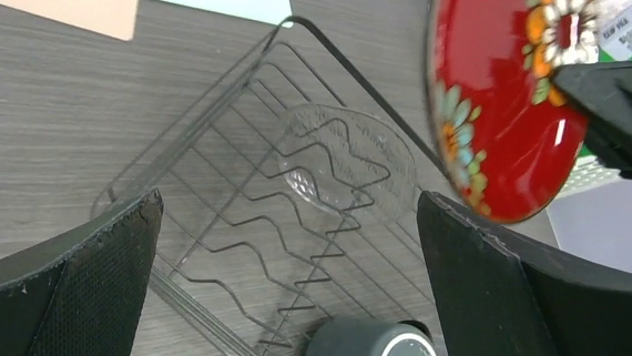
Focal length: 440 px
**Question:** Give the lateral move that would center the gripper on the small red floral plate seen at <513, 8>.
**Answer:** right: 10.8 cm

**Question:** What forward distance along the gripper's pointing direction separates the fingertips from the small red floral plate seen at <513, 8>?
**Answer:** 10.7 cm

